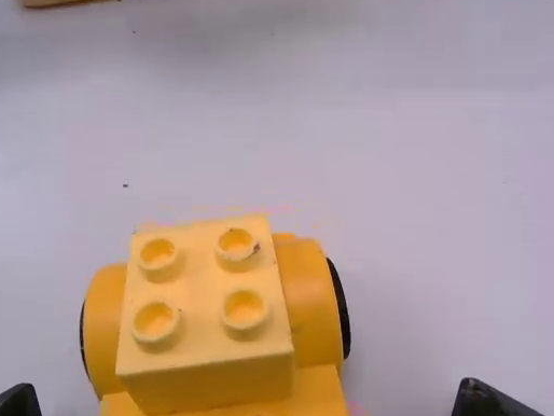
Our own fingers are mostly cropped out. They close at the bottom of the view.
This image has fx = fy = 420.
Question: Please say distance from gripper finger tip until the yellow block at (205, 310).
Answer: 3.0 cm

